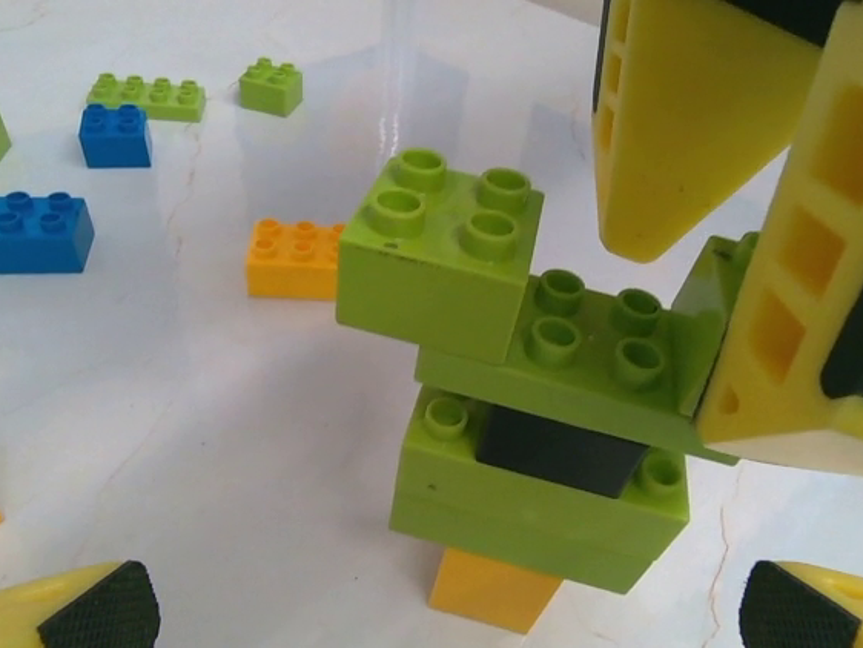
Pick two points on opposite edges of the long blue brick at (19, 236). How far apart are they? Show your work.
Real size ≈ 3.6 cm
Edge pixels: (19, 192), (19, 272)
Size in pixels = 272 - 192 = 80 px
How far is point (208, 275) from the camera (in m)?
0.274
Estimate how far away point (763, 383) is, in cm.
7.6
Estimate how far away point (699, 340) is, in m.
0.104
